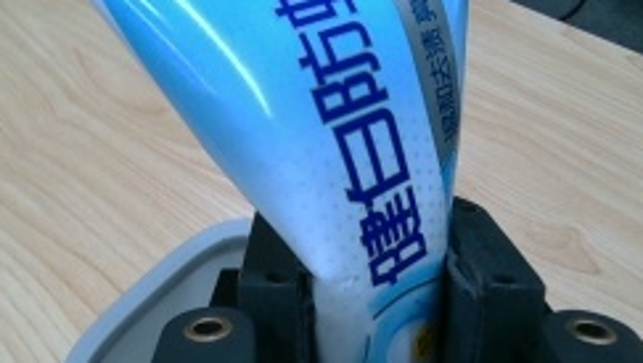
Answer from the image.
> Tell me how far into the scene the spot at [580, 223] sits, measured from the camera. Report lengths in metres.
0.294
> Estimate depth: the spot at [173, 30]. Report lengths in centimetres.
7.3
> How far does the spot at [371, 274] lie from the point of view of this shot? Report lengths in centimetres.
8.1
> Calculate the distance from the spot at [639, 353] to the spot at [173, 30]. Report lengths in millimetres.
69
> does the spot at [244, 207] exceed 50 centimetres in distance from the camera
Nope
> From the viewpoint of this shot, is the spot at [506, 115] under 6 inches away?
Nope
